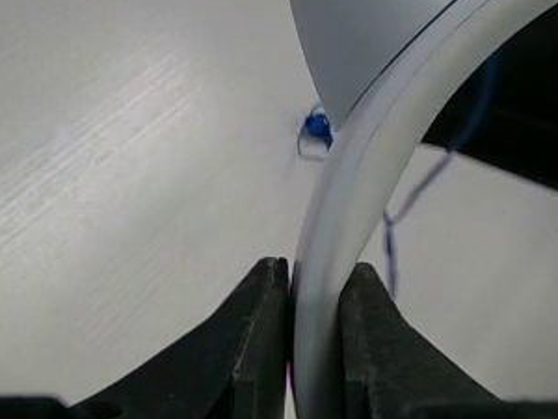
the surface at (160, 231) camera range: 446 mm.
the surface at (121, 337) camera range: 422 mm.
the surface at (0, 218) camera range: 421 mm.
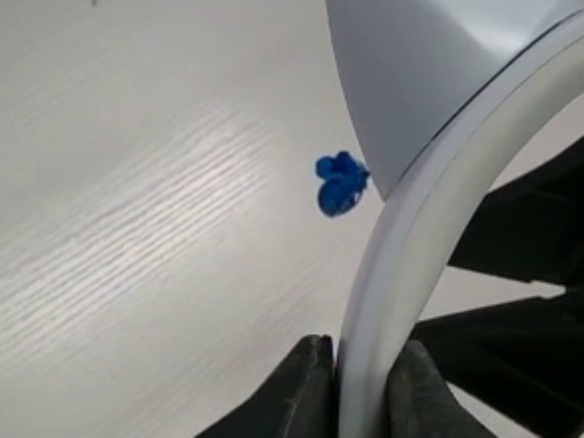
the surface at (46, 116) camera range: 499 mm.
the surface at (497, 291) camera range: 540 mm.
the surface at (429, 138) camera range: 127 mm.
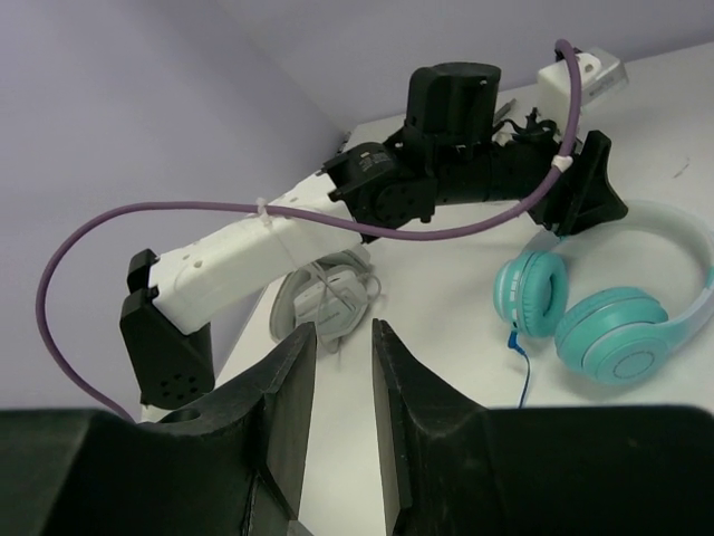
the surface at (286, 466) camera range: 94 mm.
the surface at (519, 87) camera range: 679 mm.
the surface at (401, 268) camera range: 648 mm.
